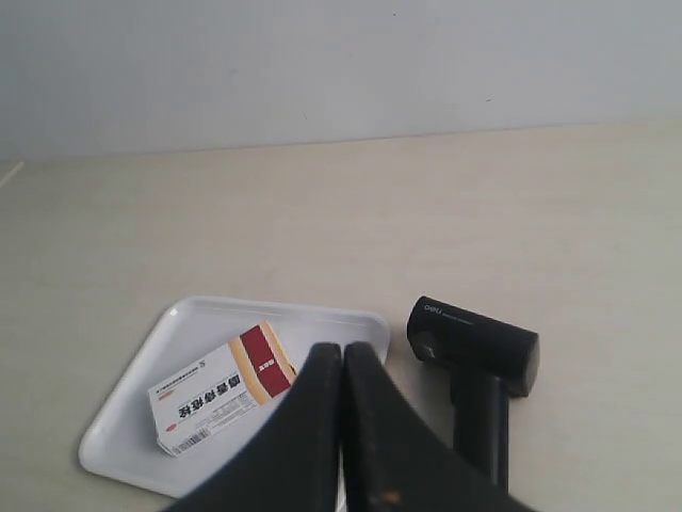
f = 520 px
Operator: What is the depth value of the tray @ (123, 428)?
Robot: Roughly 46.5cm from the viewpoint.
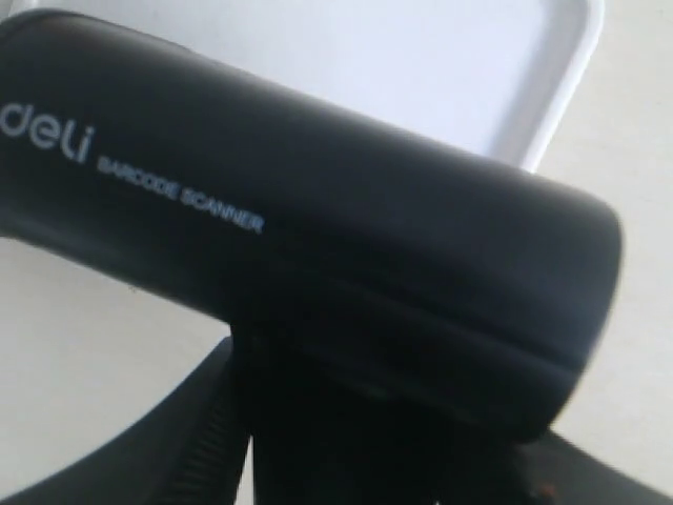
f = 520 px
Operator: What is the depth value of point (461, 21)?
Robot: Roughly 21.7cm from the viewpoint.
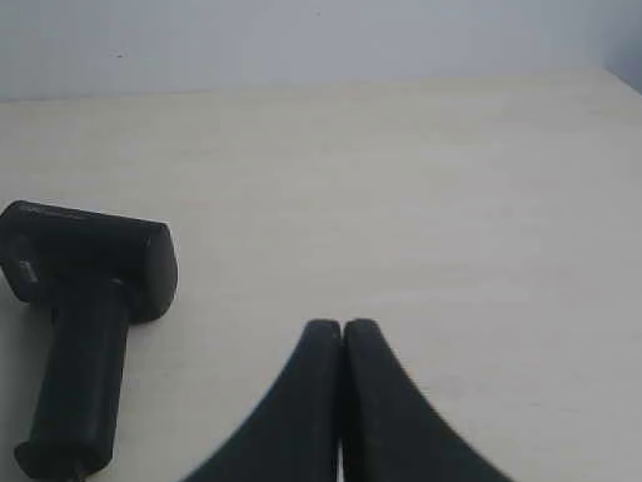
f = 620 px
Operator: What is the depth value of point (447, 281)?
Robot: Roughly 41.2cm from the viewpoint.
